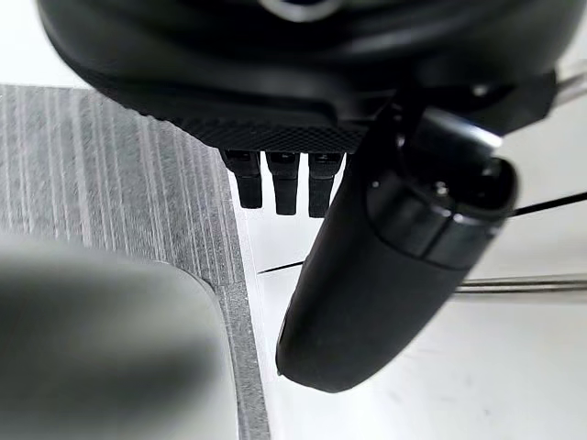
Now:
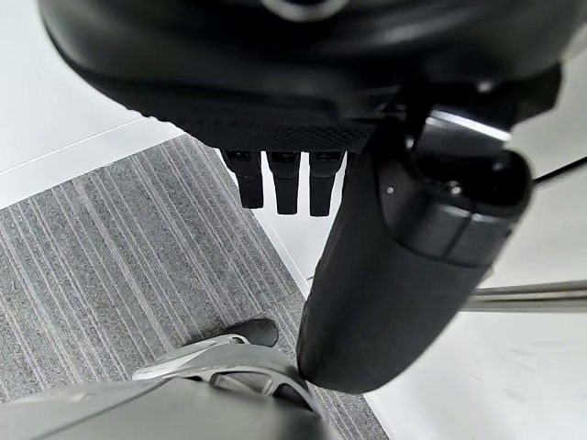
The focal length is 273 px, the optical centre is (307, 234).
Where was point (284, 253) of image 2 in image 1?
[246, 242]
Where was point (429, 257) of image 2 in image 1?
on the gripper
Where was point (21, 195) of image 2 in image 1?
[13, 81]
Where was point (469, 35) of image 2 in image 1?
on the gripper
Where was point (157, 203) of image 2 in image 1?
[144, 147]
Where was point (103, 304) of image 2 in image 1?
[45, 219]
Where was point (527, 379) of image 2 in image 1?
[409, 377]
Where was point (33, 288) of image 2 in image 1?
out of view
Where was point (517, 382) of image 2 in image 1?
[401, 379]
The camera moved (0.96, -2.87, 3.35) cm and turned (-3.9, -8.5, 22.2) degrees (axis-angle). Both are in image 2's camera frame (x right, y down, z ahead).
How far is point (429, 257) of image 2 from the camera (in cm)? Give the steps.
Same point in image 1: it moves with the camera, so can't triangulate
Estimated depth ≈ 4.1 cm
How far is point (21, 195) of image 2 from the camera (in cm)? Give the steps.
Same point in image 1: (13, 81)
Lens distortion: too large to triangulate
Estimated depth ≈ 50.3 cm
